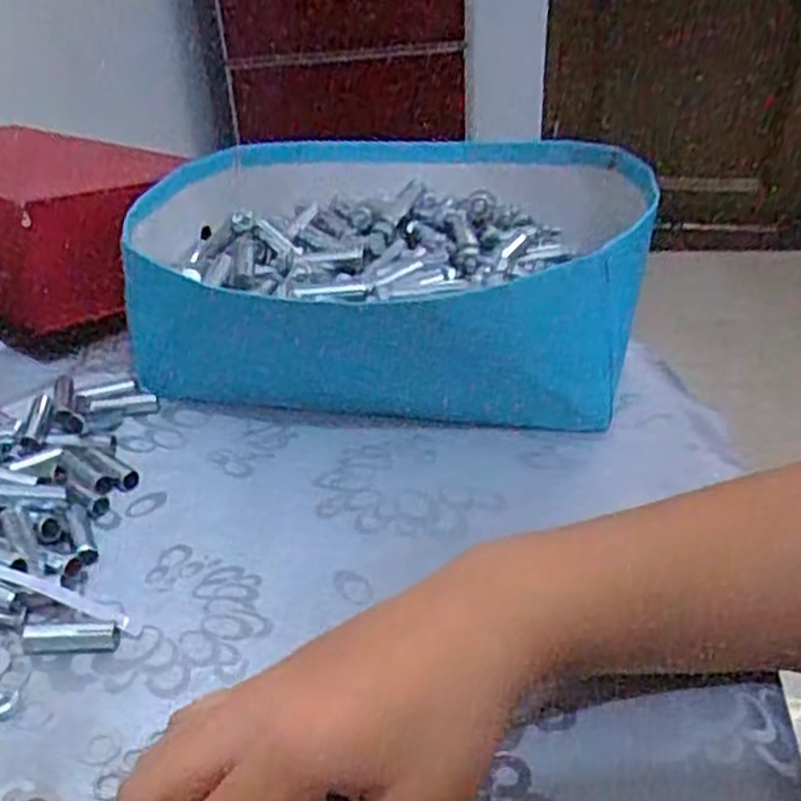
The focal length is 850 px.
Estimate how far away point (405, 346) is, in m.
0.494
